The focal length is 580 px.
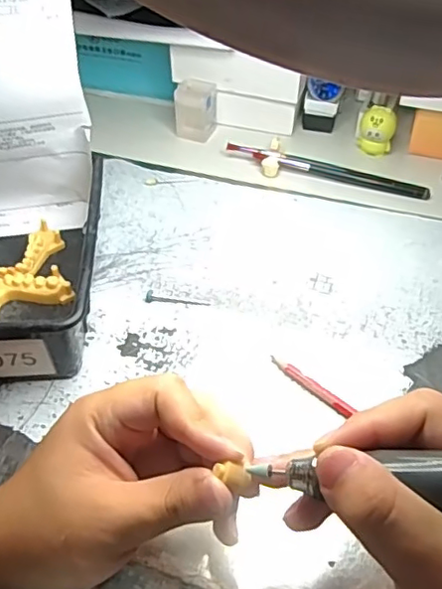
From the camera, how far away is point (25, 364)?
1.224ft

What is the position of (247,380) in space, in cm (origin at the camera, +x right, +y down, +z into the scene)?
(1.8, 5.8, 38.8)

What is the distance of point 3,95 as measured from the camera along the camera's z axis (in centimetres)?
41.6

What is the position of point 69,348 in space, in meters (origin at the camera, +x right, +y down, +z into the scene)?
(-0.098, 0.035, 0.377)

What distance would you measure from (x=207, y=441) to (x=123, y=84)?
53.0 cm

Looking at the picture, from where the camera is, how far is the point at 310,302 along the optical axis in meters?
0.44

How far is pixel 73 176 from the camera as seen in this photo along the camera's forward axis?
47.8 cm

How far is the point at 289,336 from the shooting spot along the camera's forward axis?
0.42m

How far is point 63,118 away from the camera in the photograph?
1.425 feet

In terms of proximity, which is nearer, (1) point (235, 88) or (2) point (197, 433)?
(2) point (197, 433)

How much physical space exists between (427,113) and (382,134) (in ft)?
0.15

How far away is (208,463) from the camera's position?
241mm

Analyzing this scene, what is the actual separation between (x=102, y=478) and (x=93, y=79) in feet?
1.77

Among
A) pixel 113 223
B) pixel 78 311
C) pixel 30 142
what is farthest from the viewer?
pixel 113 223

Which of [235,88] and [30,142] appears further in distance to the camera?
[235,88]

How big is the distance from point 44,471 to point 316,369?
20.1 cm

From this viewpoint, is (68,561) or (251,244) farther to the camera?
(251,244)

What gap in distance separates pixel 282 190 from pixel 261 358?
204 mm

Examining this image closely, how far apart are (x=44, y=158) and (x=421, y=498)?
0.38 meters

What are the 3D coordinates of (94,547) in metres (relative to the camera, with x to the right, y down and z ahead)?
(-0.051, 0.103, 0.236)

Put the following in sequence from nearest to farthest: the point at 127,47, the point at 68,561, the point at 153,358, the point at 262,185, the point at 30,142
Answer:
the point at 68,561 → the point at 153,358 → the point at 30,142 → the point at 262,185 → the point at 127,47

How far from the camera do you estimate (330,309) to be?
0.44 metres

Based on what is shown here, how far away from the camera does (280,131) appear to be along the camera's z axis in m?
0.60
